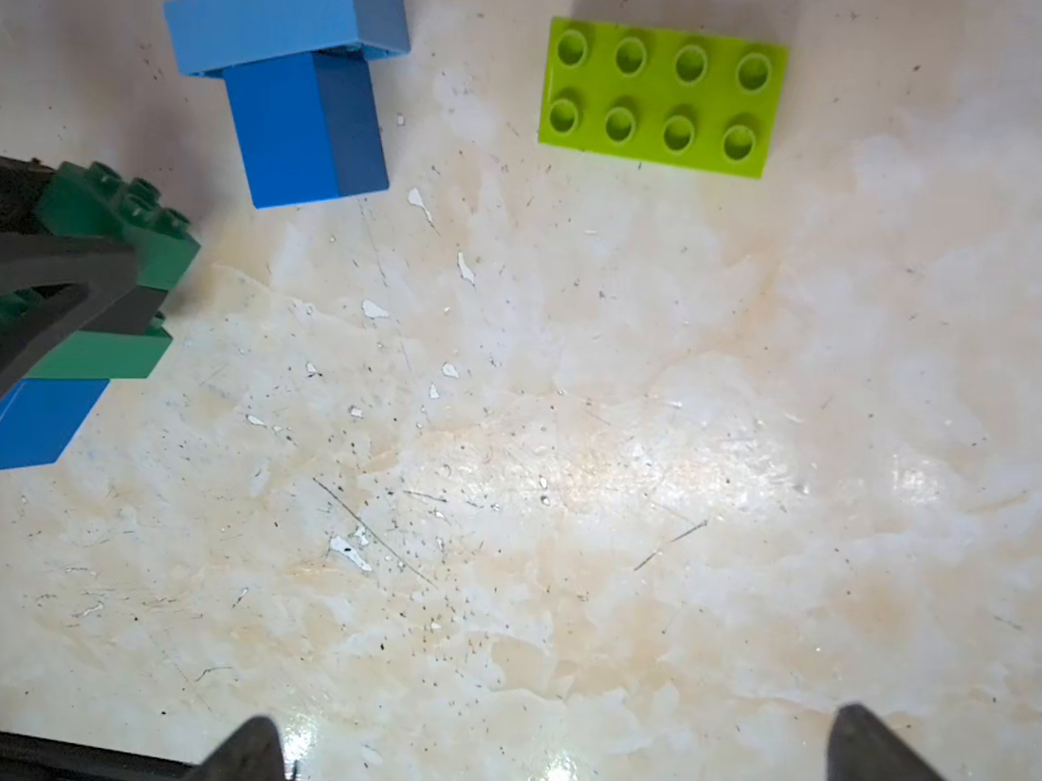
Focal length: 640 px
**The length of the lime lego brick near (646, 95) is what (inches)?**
2.5 in

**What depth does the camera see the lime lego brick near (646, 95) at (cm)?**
17.5 cm

